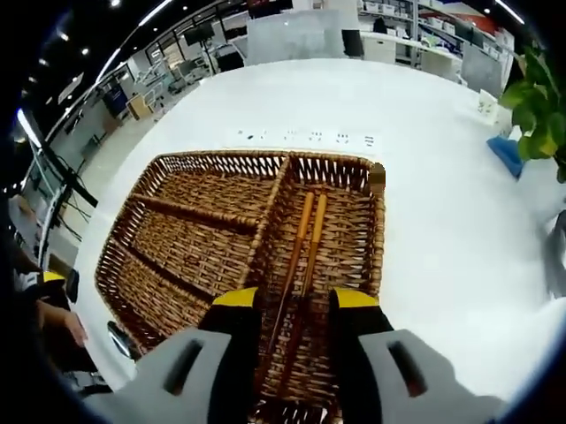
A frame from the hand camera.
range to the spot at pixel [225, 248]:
19.5 cm
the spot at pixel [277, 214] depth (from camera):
18.1 cm
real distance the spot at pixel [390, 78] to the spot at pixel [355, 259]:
57.9 cm
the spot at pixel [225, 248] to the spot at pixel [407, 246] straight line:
20.3 cm
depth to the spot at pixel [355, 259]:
17.0 cm
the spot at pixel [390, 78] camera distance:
42.9 cm
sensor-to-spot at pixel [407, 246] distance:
17.7 cm
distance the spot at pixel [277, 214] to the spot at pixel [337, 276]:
8.3 cm
